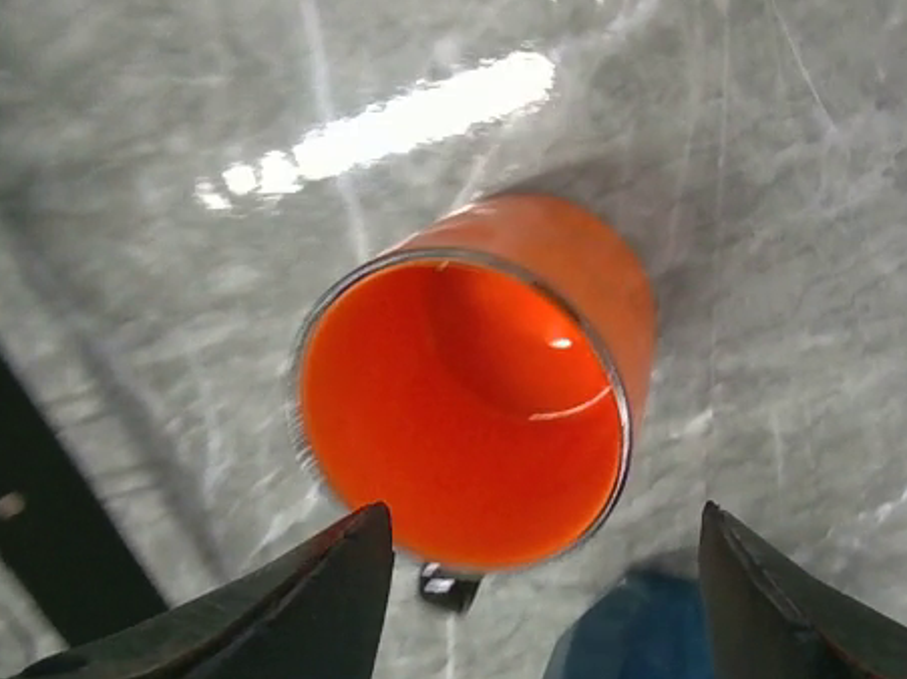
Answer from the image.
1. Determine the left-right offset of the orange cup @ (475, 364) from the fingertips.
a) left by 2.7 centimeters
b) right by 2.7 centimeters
a) left by 2.7 centimeters
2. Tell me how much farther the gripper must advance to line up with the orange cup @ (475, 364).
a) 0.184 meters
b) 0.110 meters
b) 0.110 meters
